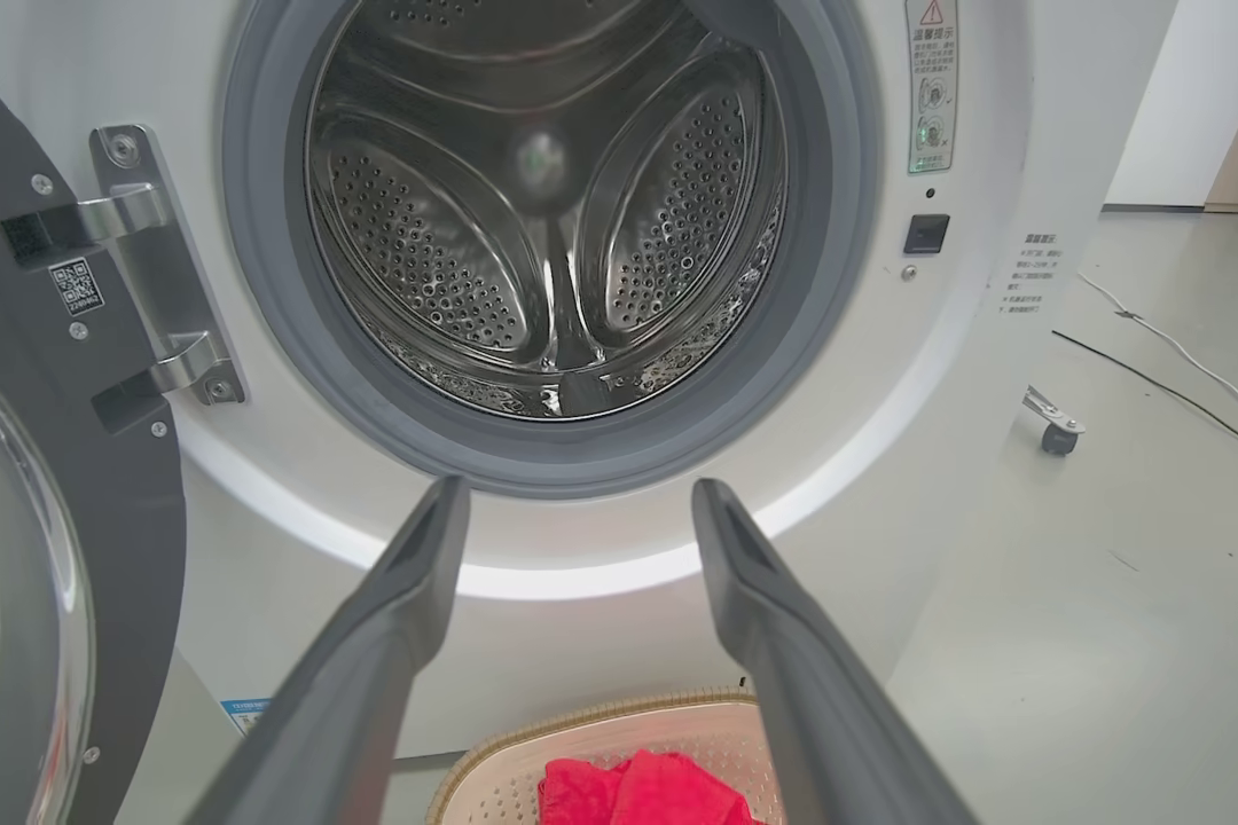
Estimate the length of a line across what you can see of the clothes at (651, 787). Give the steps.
Actual size: about 13.0 cm
Endpoints: (537, 787), (731, 787)
Apparent size = 731 - 537 = 194 px
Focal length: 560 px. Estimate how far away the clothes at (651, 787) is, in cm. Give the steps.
Depth = focal length * actual size / apparent size = 560 * 13.0 / 194 = 37.5 cm
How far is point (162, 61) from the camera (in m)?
0.22
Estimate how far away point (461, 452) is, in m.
0.34
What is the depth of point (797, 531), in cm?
37.7
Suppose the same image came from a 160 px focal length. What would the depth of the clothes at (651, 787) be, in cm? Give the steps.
Depth = focal length * actual size / apparent size = 160 * 13.0 / 194 = 10.7 cm
